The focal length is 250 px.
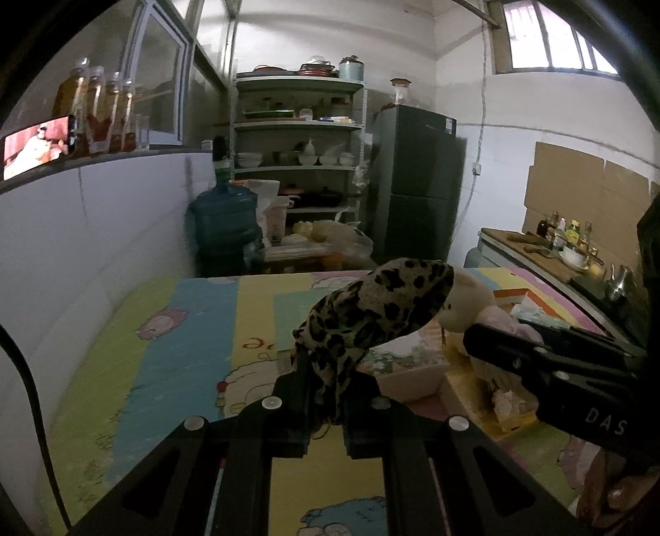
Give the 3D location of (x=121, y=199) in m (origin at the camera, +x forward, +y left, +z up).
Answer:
(0.355, 0.410, 0.175)

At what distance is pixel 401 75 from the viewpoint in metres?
1.693

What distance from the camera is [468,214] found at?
6.125 feet

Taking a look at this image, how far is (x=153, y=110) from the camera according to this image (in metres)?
0.544

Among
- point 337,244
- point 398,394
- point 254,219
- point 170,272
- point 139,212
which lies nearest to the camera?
point 398,394

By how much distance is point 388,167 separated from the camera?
1.734 meters

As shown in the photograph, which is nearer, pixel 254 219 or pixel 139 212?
pixel 139 212

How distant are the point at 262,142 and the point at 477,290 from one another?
203.3 cm

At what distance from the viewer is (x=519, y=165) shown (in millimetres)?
1231

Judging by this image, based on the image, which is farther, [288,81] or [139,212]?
[288,81]

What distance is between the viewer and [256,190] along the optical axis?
3.837 ft

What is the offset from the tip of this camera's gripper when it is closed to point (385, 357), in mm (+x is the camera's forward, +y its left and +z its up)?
(73, -49, -24)

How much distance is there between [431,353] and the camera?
0.673ft

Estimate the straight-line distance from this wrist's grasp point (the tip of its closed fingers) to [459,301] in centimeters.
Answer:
9.4

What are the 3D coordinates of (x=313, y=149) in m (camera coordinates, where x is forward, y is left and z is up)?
(1.680, 0.111, 1.028)

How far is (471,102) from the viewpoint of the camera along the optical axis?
4.747 ft

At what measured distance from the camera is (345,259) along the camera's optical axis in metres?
1.053

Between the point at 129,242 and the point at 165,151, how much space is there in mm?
340

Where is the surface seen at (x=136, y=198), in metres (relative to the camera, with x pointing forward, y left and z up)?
(0.418, 0.426, 0.197)

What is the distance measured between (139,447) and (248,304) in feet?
0.832

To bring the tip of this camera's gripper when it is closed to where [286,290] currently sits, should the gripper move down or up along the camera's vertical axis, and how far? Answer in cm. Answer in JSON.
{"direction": "up", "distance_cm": 3.0}

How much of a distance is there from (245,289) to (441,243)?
2.086 meters

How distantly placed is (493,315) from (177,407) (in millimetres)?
281

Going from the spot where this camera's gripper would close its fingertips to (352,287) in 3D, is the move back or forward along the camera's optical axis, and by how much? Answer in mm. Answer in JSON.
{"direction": "back", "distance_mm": 34}

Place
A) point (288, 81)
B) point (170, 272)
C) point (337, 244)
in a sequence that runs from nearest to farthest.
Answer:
1. point (170, 272)
2. point (337, 244)
3. point (288, 81)

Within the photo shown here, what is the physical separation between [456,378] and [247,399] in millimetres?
221
